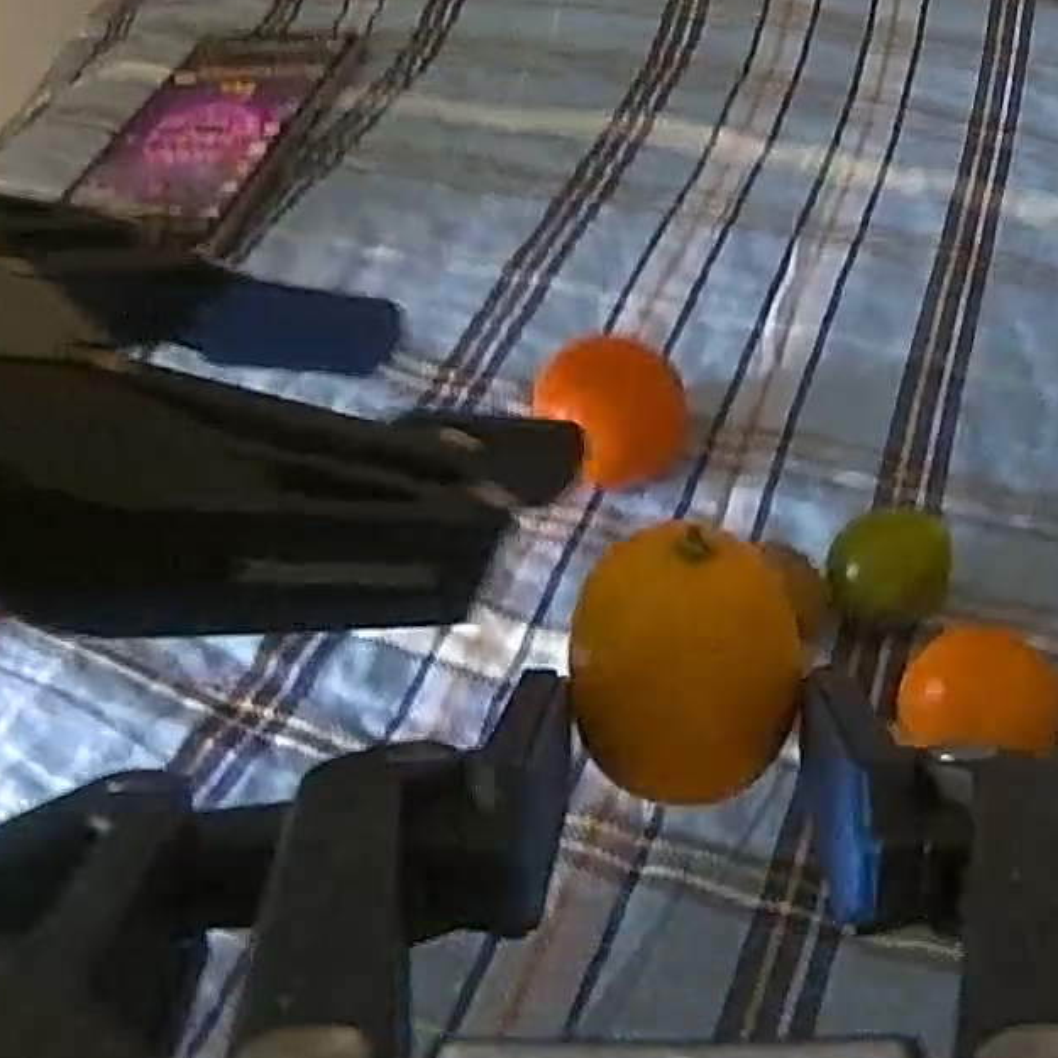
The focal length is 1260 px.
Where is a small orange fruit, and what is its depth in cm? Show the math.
Pixel: (605, 385)
Edge pixels: (569, 344), (666, 470)
Apparent size = sqrt((666 - 569)^2 + (470 - 344)^2) = 159 px
Actual size: about 3.8 cm
Depth = focal length * actual size / apparent size = 1260 * 3.8 / 159 = 30.1 cm
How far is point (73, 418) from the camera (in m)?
0.148
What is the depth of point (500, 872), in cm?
9.1
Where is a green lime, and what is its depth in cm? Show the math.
Pixel: (887, 567)
Edge pixels: (826, 567), (950, 567)
Apparent size = 950 - 826 = 124 px
Actual size: about 2.7 cm
Depth = focal length * actual size / apparent size = 1260 * 2.7 / 124 = 27.4 cm
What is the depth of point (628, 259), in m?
0.383
